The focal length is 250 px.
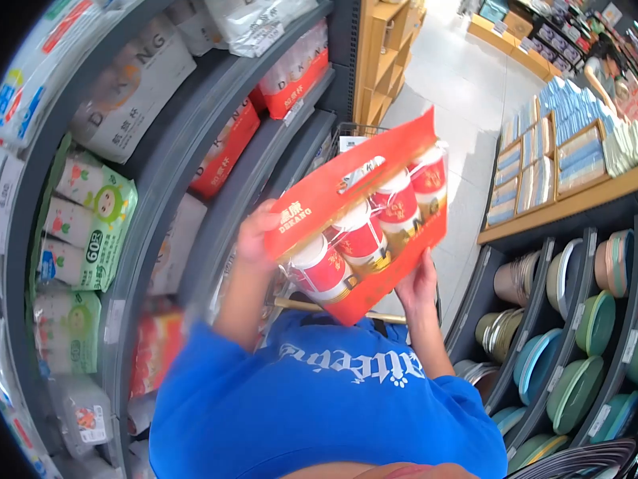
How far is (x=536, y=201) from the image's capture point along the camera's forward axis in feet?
3.09

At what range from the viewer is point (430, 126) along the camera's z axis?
28.4 centimetres

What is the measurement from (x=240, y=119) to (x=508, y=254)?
5.605 feet

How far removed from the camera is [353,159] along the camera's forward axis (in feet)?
0.89

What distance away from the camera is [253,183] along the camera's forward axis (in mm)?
688

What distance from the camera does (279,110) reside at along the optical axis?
0.68 meters

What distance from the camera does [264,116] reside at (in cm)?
74.2

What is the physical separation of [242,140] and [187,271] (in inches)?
16.77

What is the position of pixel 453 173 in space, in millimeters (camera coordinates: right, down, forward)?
(1066, -539, 1716)

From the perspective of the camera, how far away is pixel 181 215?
597 millimetres

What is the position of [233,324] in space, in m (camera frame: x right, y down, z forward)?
(-0.145, 0.140, 0.378)

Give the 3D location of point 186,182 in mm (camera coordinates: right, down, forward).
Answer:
(-247, -106, 401)

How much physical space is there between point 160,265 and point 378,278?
0.55 m

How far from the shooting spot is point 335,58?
27.53 inches

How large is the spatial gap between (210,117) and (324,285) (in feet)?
1.21

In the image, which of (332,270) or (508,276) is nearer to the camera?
(332,270)

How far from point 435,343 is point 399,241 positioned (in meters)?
0.24

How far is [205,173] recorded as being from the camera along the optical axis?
0.61 metres

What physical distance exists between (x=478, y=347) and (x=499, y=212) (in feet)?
3.26
